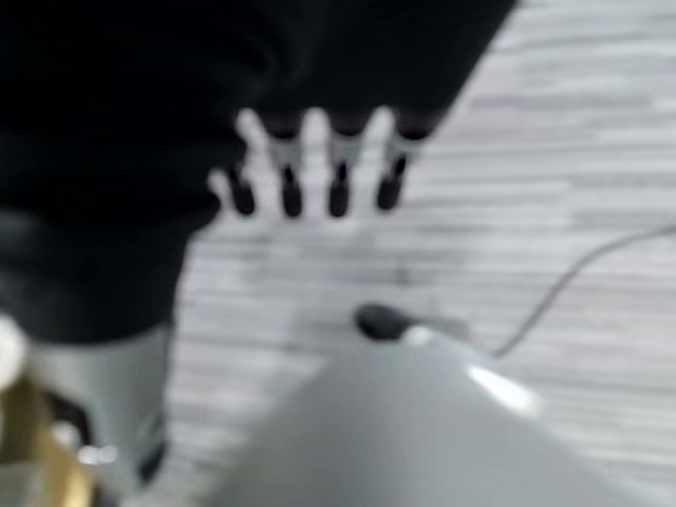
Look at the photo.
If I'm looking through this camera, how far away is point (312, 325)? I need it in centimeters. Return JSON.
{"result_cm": 63.3}
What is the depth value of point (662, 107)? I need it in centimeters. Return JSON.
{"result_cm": 54.5}
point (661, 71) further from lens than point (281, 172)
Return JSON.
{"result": true}
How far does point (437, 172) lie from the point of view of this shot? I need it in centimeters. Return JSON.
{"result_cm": 63.3}
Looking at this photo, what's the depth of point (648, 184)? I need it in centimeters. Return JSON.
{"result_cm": 52.6}
